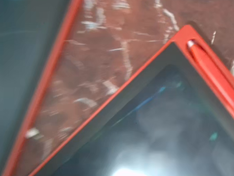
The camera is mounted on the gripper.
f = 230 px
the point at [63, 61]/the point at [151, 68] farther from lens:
point at [63, 61]
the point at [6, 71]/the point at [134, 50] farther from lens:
point at [6, 71]
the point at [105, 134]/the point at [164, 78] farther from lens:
point at [105, 134]
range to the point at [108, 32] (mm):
181
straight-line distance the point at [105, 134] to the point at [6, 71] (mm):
97
